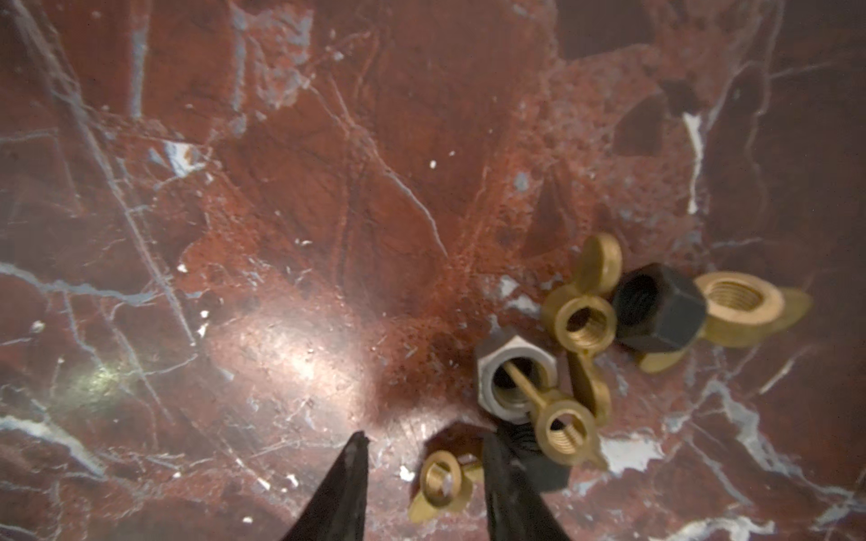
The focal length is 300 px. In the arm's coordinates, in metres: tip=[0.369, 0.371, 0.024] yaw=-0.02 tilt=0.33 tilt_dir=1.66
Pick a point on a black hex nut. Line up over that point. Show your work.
Black hex nut: pixel (660, 303)
Where the gripper would land: (427, 422)
Offset right in the image ≈ 0.059 m
Offset up in the image ≈ 0.045 m
Image right, in the arm's axes = (cos(yaw), sin(yaw)) = (cos(-0.02), sin(-0.02)) = (1.000, -0.020)
Image up, in the arm's axes = (-sin(yaw), cos(yaw)) = (0.020, 1.000)
Move = offset right × image right + offset up × image up = 0.059 × (1.000, -0.020) + 0.045 × (0.020, 1.000) = (0.060, 0.044) m
Target = tip + move = (0.369, 0.371) + (0.060, 0.044) = (0.429, 0.415) m
Distance to move = √(0.060² + 0.044²) = 0.074 m
Lined up already (within 0.02 m)? 0.074 ≥ 0.02, so no
